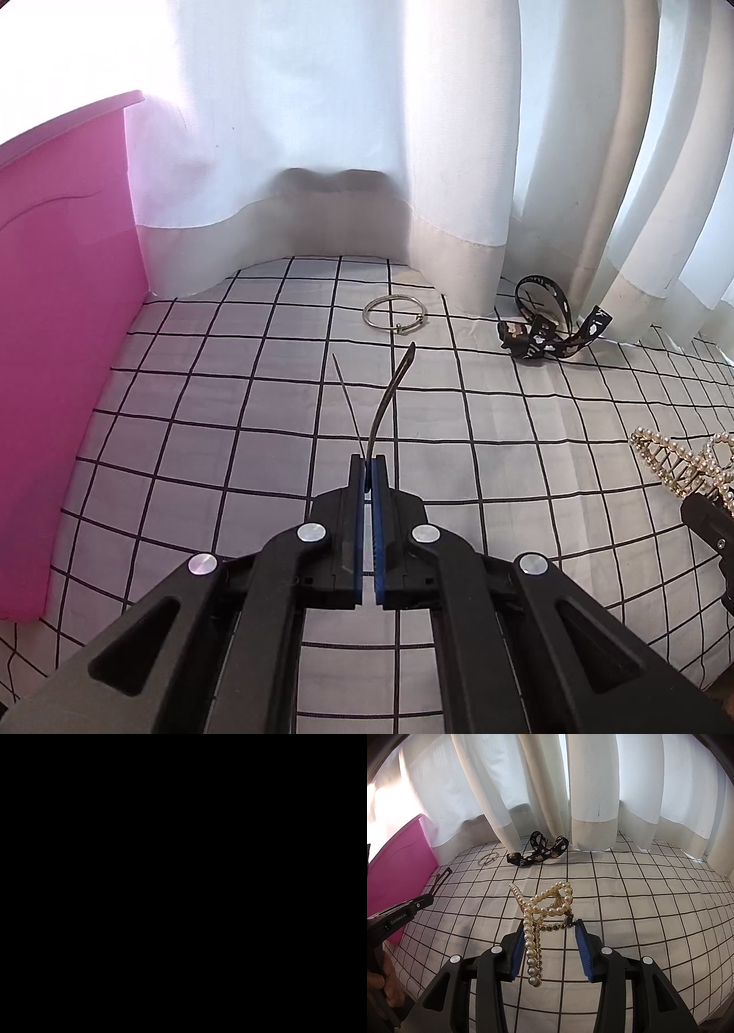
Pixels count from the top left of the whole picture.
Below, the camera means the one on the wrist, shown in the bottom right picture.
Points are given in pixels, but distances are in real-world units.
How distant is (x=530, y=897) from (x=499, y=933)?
71 mm

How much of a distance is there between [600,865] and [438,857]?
17.74 inches

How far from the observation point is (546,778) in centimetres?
18.1

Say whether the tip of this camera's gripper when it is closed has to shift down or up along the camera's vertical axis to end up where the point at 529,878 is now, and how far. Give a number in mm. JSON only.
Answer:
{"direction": "up", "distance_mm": 57}

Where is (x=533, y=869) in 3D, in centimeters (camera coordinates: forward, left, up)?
(25.9, 3.4, 4.0)

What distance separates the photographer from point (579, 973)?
0.451 feet

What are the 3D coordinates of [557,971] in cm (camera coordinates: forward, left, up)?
(14.3, -0.7, -9.2)

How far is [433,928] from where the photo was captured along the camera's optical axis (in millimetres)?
195

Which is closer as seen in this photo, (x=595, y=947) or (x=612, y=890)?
(x=595, y=947)

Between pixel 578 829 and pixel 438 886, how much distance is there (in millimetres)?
355

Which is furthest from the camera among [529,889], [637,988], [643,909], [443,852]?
[443,852]

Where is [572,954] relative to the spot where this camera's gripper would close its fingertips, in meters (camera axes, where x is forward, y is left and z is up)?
(0.024, -0.024, -0.039)

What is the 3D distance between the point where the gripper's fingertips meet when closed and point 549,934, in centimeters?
4.9

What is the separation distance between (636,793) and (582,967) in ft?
1.074

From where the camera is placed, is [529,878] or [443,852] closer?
[529,878]

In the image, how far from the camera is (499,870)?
271 millimetres

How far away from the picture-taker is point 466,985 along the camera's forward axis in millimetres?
55

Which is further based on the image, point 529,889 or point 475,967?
point 529,889

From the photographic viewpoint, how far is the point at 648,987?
0.044 meters

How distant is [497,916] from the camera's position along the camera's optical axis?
20.1 centimetres

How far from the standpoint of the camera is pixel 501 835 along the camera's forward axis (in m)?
0.268

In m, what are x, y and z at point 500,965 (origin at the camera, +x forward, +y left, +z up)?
(0.067, 0.029, -0.042)

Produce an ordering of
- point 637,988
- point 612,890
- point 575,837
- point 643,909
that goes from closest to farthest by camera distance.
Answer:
point 637,988 → point 643,909 → point 612,890 → point 575,837

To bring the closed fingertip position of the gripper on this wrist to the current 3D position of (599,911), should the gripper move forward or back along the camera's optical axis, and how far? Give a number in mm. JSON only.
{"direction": "forward", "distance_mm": 57}

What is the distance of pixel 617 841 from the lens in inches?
11.38

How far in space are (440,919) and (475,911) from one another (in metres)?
0.091

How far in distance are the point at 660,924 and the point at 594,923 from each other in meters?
0.102
